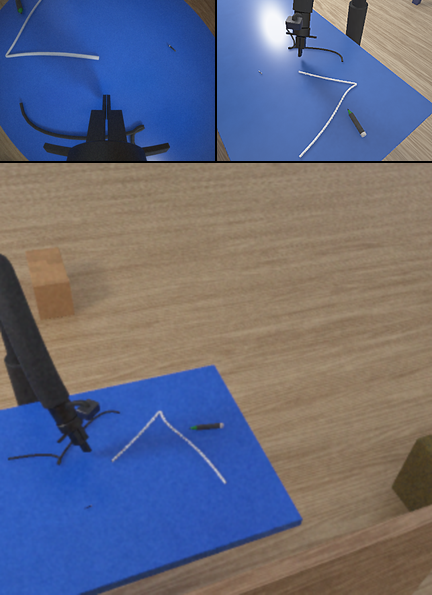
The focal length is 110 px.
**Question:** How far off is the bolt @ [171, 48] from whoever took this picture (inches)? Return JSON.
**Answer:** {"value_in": 6.4}

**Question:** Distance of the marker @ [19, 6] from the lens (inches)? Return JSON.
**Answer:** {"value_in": 5.6}

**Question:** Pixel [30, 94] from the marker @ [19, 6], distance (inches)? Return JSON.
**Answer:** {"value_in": 8.4}

